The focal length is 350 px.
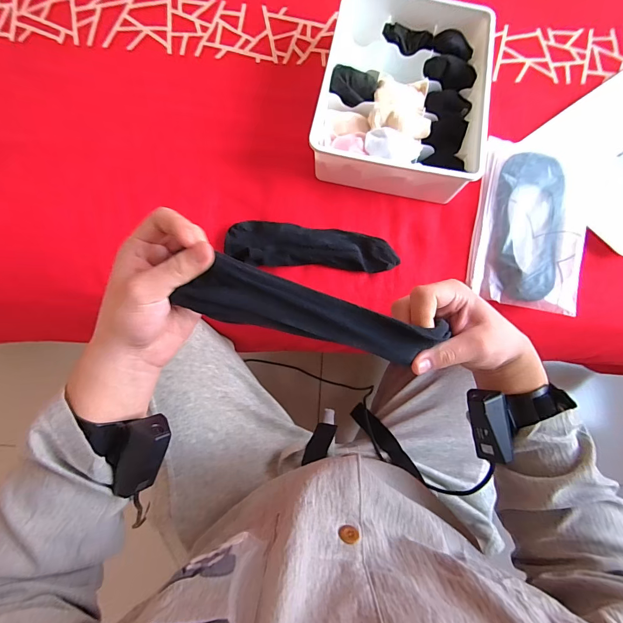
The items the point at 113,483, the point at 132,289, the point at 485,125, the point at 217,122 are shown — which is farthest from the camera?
the point at 217,122

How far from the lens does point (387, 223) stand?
47.4 centimetres

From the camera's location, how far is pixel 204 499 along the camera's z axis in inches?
16.89

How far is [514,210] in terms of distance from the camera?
0.454 m

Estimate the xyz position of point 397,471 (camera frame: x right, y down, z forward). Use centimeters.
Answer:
(9.8, 18.2, 39.3)

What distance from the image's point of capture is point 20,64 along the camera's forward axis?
1.703ft

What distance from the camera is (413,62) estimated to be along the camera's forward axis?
1.647 feet

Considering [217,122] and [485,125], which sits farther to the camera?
[217,122]

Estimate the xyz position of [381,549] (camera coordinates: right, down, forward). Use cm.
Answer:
(5.9, 19.8, 28.8)

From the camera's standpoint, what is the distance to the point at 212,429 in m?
0.435

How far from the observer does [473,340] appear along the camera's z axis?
30.4 cm

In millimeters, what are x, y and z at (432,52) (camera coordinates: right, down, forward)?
(175, -374, 500)

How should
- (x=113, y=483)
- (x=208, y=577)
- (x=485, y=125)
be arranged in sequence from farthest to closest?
(x=485, y=125) > (x=113, y=483) > (x=208, y=577)

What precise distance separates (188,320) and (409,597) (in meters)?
0.271

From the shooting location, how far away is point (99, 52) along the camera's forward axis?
1.759 feet

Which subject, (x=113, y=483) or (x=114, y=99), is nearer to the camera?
(x=113, y=483)

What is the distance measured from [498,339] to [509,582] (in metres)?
0.190

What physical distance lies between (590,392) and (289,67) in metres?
1.666

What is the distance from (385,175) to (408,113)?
0.310 ft

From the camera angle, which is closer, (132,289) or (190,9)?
(132,289)

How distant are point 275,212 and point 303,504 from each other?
0.352m

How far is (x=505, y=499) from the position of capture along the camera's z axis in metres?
0.372

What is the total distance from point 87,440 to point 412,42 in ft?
2.110
